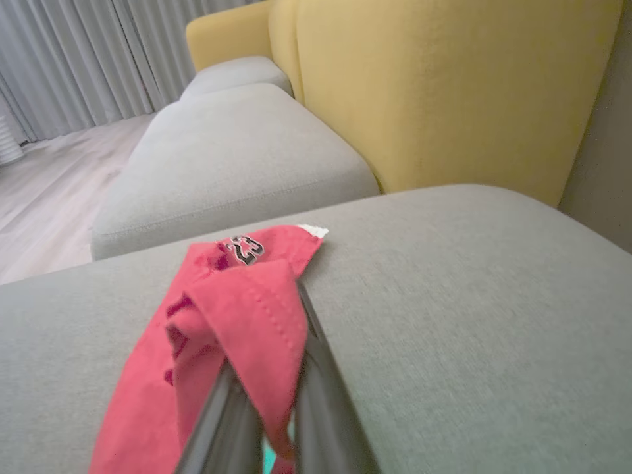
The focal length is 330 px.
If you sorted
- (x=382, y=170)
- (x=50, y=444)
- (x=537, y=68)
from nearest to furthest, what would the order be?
(x=50, y=444)
(x=537, y=68)
(x=382, y=170)

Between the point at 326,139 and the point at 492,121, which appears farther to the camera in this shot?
the point at 326,139

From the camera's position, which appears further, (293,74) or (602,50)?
(293,74)

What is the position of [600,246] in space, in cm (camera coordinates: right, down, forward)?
(26.7, 1.0, 32.8)

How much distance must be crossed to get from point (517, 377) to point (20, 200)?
240.9 centimetres

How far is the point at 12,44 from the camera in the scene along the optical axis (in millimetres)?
2683

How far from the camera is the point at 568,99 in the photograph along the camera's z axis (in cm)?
51.7

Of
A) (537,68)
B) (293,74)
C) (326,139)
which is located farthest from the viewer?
(293,74)

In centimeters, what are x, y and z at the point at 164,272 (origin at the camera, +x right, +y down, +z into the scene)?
(-16.5, 3.9, 33.7)

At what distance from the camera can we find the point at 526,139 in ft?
1.766

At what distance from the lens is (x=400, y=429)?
18.6cm

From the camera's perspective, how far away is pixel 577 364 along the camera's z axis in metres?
0.217

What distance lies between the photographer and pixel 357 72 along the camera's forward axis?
68.2 cm

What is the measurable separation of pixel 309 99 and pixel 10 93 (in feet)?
11.222

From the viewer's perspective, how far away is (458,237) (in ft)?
1.115

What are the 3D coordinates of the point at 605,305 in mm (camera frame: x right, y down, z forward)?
(217, 52, 257)

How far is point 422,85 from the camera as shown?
19.36 inches

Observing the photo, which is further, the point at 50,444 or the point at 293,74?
the point at 293,74

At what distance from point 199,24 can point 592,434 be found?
9.583 ft

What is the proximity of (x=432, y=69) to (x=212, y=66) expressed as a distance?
2.380 m

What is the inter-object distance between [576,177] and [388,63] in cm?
37.6

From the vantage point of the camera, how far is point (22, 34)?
267.4cm

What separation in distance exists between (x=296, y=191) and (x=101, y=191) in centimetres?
152.8
